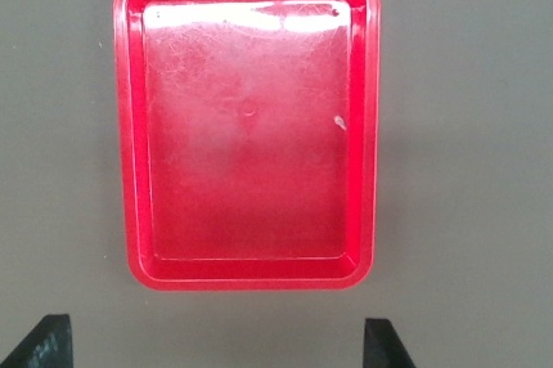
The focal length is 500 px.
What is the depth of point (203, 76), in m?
0.530
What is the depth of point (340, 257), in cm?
56.0
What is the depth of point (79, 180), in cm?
55.4
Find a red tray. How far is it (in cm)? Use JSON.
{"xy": [248, 68], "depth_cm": 52.8}
